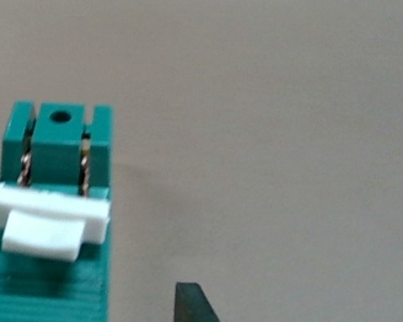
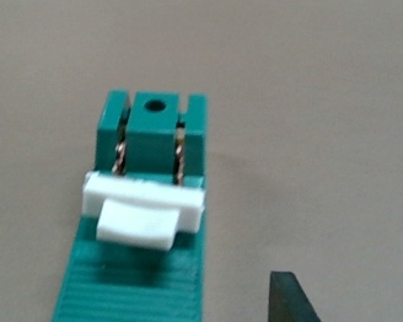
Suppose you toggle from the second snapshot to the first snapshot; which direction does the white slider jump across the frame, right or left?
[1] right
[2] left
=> 2
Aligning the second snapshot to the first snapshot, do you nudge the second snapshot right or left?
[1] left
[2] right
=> 1
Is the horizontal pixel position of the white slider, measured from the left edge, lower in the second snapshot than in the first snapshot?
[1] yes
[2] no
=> 2
